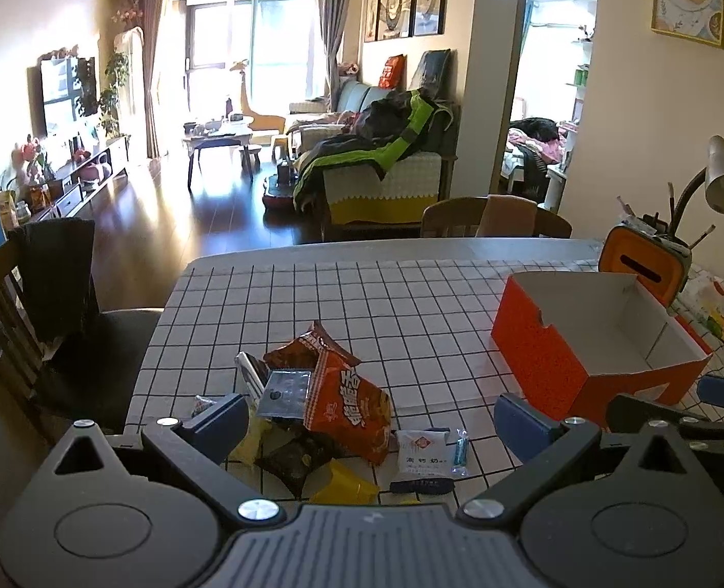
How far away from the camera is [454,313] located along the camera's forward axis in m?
0.608

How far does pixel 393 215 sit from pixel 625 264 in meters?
1.658

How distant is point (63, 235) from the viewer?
87.2 cm

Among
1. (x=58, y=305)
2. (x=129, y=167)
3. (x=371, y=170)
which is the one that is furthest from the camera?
(x=129, y=167)

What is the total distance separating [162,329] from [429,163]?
189.2 cm

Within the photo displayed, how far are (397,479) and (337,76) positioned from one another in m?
4.784

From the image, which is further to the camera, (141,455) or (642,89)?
(642,89)

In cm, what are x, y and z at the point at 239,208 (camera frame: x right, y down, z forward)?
(-100.4, -70.3, 300.1)

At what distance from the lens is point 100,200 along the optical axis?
10.356 feet

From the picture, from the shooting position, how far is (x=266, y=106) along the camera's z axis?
4.268 metres

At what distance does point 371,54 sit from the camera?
359.6cm

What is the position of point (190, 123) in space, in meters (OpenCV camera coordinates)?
(-1.701, -1.697, 3.272)

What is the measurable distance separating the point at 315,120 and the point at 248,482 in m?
3.773

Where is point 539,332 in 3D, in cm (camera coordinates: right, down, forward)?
(21.7, 4.6, 43.5)

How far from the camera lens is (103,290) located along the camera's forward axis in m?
2.000

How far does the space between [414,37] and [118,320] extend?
2865 millimetres

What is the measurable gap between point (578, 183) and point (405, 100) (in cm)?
128.3

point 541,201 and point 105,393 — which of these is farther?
point 541,201

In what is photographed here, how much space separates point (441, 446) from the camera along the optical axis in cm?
37.9

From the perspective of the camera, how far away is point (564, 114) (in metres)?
3.092

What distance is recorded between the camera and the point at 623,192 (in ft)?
3.503

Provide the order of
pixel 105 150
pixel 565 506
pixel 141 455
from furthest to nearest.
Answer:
pixel 105 150 → pixel 141 455 → pixel 565 506

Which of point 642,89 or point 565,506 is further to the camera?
point 642,89
